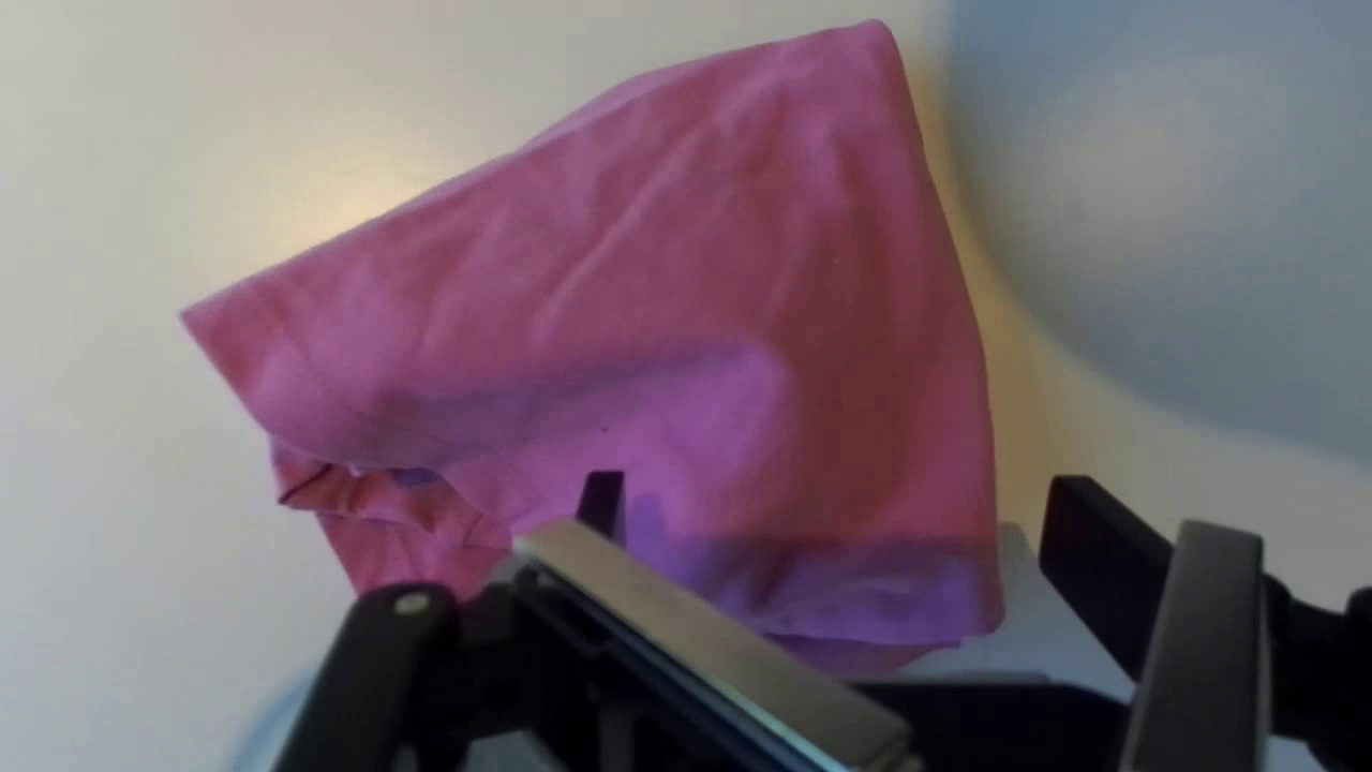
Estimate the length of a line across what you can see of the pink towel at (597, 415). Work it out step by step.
True size ≈ 18.2 cm
Opposite edges: (285, 504), (970, 310)
Size in the image = √((970 − 285)² + (504 − 310)²) = 712 px
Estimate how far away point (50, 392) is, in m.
0.217
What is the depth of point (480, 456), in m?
0.194
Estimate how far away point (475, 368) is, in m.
0.175
